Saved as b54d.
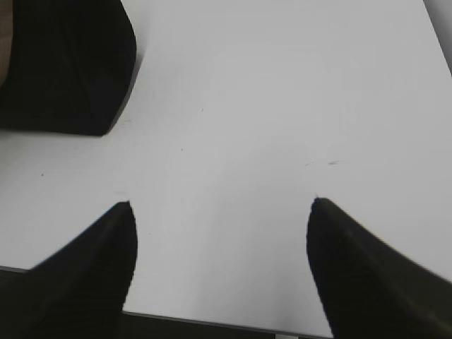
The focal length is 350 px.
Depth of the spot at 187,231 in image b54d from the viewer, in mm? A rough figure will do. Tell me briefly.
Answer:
Close to 349 mm.
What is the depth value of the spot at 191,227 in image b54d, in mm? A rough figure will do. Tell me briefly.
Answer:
That's 351 mm.
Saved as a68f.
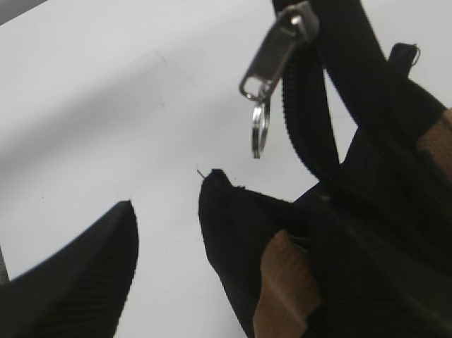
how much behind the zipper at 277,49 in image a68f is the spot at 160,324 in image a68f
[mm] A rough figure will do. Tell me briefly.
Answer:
I'd say 199 mm.
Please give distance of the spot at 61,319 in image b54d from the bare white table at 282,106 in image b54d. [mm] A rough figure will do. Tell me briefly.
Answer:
397 mm or so.
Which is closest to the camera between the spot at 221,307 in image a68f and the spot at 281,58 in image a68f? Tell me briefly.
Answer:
That's the spot at 281,58 in image a68f.
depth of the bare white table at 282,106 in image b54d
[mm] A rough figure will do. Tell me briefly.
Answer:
I'd say 439 mm.
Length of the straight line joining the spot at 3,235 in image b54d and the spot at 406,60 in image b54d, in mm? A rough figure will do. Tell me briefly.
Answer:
535 mm
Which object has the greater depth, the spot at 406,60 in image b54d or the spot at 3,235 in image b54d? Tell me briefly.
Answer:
The spot at 406,60 in image b54d sits farther back.
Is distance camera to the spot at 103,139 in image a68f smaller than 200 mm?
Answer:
No
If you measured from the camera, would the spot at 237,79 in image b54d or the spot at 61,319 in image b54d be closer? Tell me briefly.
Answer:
Pretty sure it's the spot at 61,319 in image b54d.
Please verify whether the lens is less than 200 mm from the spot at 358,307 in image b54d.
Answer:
Yes
